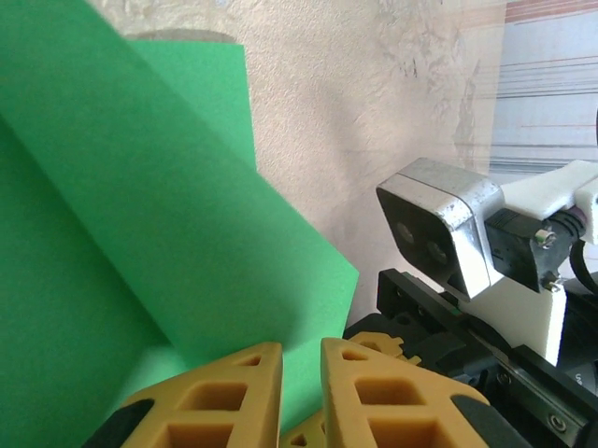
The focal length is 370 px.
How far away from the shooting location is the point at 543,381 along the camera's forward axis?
0.408 feet

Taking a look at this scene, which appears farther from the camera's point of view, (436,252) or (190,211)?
(436,252)

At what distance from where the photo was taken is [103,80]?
6.8 cm

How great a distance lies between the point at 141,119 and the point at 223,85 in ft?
0.120

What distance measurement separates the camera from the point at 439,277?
13.7cm

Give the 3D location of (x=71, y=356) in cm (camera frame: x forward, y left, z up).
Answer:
(7.8, 4.8, -2.9)

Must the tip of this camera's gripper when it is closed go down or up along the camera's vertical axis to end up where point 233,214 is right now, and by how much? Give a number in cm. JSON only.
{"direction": "up", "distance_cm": 3.6}

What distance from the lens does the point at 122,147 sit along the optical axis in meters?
0.072

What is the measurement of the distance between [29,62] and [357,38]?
13.5cm

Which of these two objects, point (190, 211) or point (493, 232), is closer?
point (190, 211)

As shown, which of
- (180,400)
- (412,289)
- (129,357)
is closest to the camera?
(180,400)

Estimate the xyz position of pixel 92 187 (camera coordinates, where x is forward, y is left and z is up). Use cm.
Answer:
(7.2, 4.1, 0.7)

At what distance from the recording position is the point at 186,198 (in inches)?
3.10

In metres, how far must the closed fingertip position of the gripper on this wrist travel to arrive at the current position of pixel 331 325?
0.016

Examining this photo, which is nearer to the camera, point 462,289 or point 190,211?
point 190,211

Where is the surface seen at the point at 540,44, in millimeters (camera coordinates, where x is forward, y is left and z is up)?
(497, -339, 245)

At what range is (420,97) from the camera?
0.241 meters

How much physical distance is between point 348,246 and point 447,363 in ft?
0.235

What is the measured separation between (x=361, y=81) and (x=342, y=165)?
0.041 metres

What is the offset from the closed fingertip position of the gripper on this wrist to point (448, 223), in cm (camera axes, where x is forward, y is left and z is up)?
(1.6, -4.5, 3.4)

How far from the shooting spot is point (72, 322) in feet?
0.254

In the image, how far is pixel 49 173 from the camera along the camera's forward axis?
69mm

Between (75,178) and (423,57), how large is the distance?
0.762 feet

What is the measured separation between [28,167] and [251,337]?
0.200 ft

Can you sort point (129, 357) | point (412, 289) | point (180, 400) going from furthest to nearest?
point (412, 289) → point (129, 357) → point (180, 400)

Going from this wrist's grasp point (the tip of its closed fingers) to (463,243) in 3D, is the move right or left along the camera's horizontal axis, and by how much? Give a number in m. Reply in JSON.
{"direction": "right", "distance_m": 0.052}

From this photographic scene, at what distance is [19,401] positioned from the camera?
0.071m
